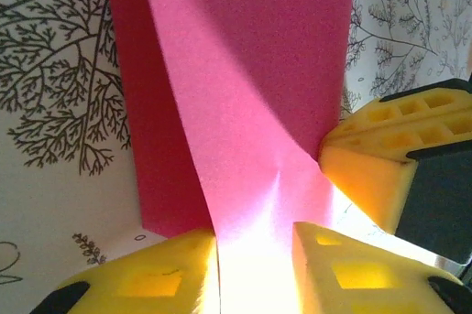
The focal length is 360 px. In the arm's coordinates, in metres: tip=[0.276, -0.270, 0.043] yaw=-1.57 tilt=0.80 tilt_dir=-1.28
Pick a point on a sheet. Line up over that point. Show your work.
Sheet: pixel (248, 28)
Where the gripper would land: (199, 207)
Error right in the image ≈ 0.019 m
Error up in the image ≈ 0.054 m
Image right, in the arm's axes = (cos(yaw), sin(yaw)) = (cos(-1.57), sin(-1.57)) = (0.001, -1.000)
Image up, in the arm's axes = (-sin(yaw), cos(yaw)) = (1.000, 0.001)
Move = error right · image right + error up · image up = 0.019 · (0.001, -1.000) + 0.054 · (1.000, 0.001) = (0.054, -0.019) m
New position = tip + move = (0.276, -0.270) + (0.054, -0.019) = (0.330, -0.289) m
Distance to move = √(0.054² + (-0.019)²) = 0.057 m
Lined up before moving (within 0.02 m)? 0.057 ≥ 0.02, so no
